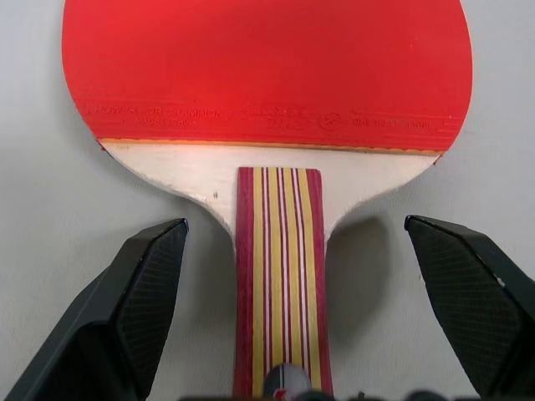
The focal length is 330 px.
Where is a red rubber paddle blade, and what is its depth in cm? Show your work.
Location: (354, 74)
Opposite edges: (66, 76), (471, 76)
Apparent size = 471 - 66 = 405 px
Real size ≈ 13.9 cm
Distance = focal length · real size / apparent size = 330 · 13.9 / 405 = 11.3 cm
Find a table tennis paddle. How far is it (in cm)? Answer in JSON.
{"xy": [309, 83], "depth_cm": 10.8}
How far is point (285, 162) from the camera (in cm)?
10.2
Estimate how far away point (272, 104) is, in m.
0.105
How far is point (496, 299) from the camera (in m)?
0.065
